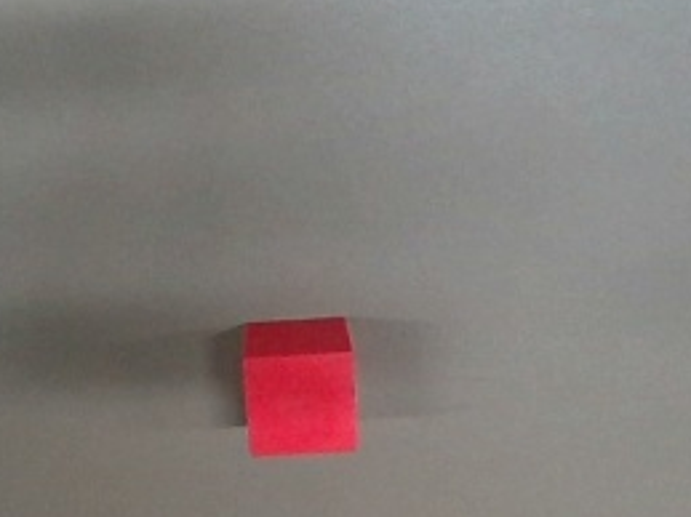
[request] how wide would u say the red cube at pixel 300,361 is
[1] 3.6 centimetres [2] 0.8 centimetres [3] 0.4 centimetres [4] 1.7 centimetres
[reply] 1
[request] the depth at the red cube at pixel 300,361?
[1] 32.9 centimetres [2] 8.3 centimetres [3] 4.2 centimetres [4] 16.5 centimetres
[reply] 1
